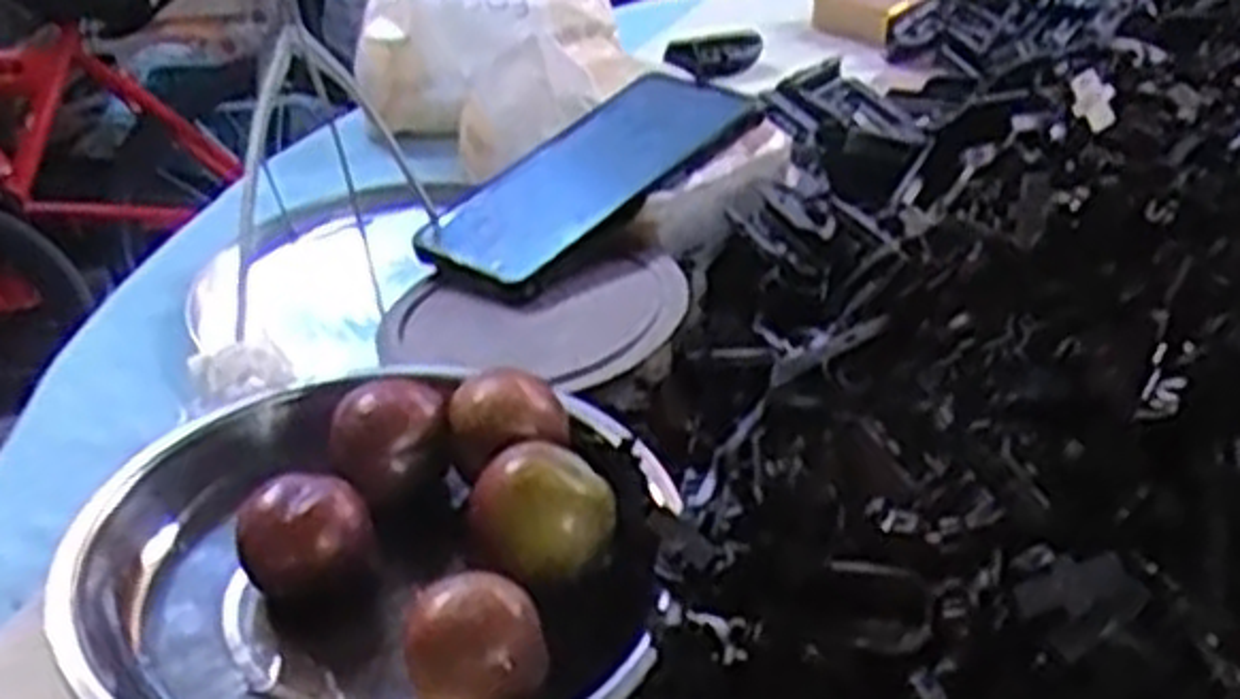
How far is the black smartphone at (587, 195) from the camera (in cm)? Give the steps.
Opposite edges: (459, 272), (717, 87)
Real size parallel to the image plane ≈ 15.1 cm
Apparent size = √((717 - 459)² + (272 - 87)²) = 317 px
Focal length ≈ 1300 px
Distance from the camera = focal length · real size / apparent size = 1300 · 15.1 / 317 = 61.9 cm
